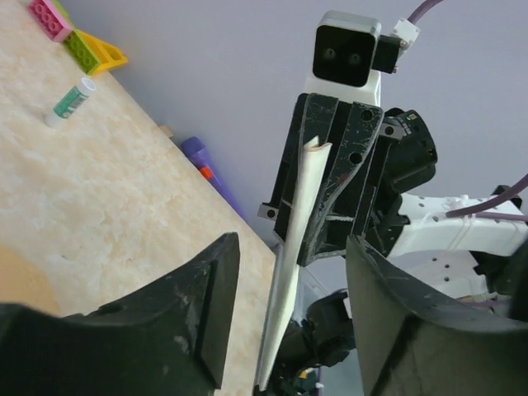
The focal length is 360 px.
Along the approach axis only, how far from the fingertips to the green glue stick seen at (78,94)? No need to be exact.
About 31 cm.
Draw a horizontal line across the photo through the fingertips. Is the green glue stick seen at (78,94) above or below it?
In the photo, the green glue stick seen at (78,94) is above the fingertips.
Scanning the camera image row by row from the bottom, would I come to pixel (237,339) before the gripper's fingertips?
Yes.
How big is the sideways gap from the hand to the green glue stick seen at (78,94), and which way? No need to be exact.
Roughly 27 cm to the left for the green glue stick seen at (78,94).
